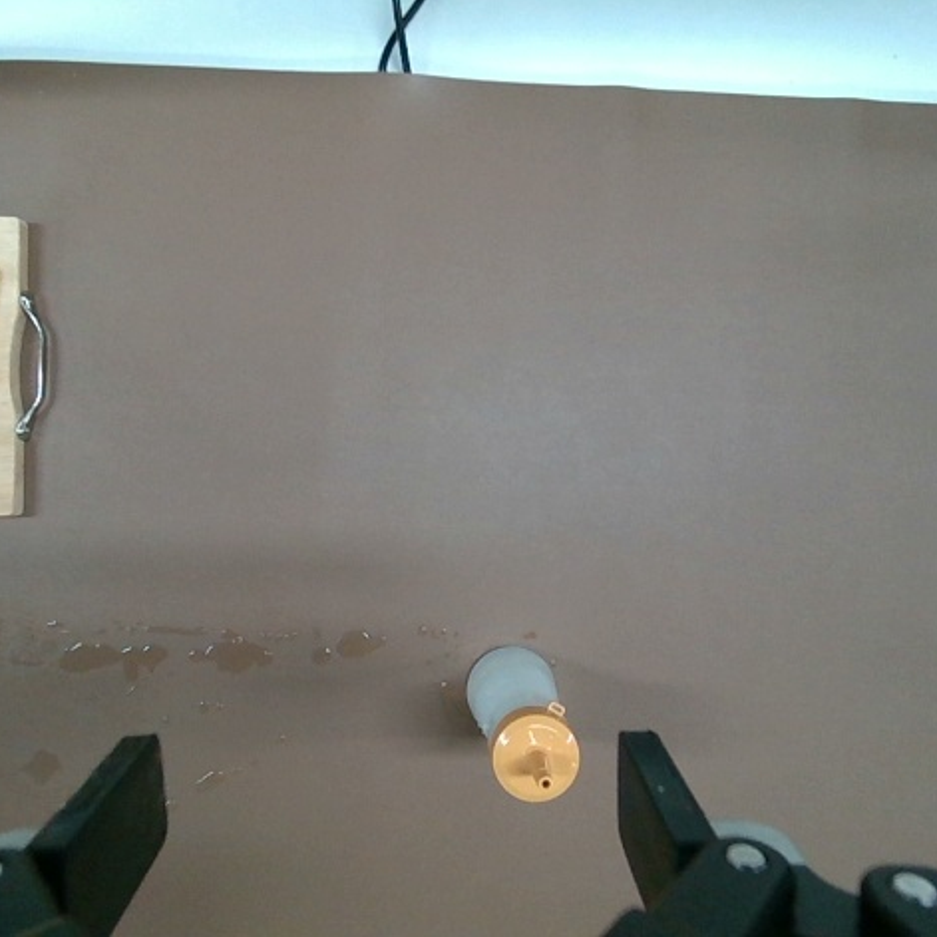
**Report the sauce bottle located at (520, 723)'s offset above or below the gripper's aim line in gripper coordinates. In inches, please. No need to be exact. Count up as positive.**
-5

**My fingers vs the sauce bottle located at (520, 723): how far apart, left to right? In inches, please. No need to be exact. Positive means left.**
-2

